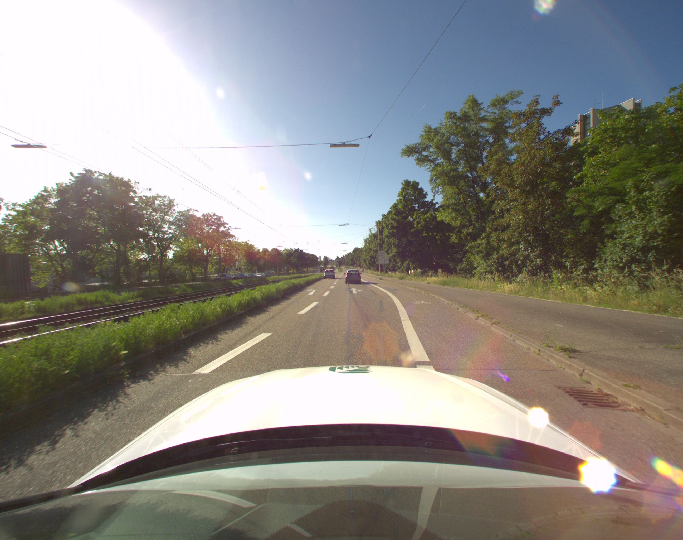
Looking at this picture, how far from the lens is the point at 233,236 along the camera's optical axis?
48513mm

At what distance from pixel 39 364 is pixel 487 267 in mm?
18588

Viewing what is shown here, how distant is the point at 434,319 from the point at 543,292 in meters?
6.08

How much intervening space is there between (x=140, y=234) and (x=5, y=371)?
39.9 meters

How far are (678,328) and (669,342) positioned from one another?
1444 millimetres

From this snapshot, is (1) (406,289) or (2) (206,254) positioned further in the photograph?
(2) (206,254)

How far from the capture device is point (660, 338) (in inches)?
180

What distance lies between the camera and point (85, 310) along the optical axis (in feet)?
36.5

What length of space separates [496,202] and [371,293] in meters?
9.19

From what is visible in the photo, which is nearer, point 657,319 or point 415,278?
point 657,319

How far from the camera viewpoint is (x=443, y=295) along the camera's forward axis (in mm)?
12632

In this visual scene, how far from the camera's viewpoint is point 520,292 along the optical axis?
37.9ft

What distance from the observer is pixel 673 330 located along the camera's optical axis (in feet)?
16.5

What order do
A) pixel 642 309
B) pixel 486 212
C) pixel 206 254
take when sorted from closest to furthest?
pixel 642 309 < pixel 486 212 < pixel 206 254

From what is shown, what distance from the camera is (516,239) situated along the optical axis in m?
15.6

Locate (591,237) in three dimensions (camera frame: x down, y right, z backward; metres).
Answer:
(-1.32, 10.51, -10.94)

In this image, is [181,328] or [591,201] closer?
[181,328]

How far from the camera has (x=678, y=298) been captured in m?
6.46

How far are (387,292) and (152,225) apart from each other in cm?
3552

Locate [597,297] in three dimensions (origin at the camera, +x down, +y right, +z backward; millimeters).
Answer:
(897, 7999, -8147)

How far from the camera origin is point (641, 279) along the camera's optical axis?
8.08 m

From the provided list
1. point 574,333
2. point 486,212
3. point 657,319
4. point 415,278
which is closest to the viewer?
point 574,333

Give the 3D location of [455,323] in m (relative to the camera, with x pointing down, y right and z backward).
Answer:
(1.50, 3.00, -7.01)
